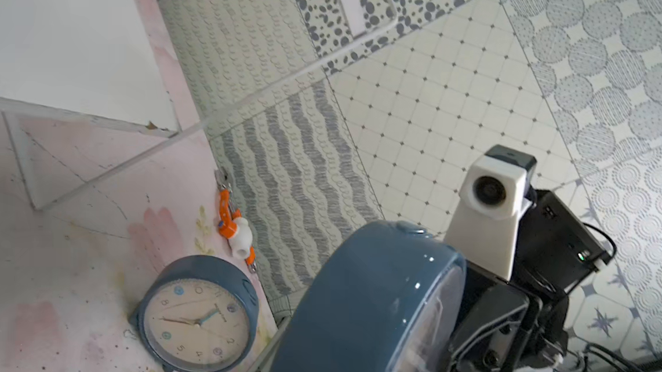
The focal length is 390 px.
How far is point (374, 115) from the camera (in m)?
0.772
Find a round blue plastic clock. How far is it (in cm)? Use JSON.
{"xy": [197, 309], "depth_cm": 41.5}
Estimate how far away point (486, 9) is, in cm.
71.5
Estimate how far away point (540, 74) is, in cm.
69.5
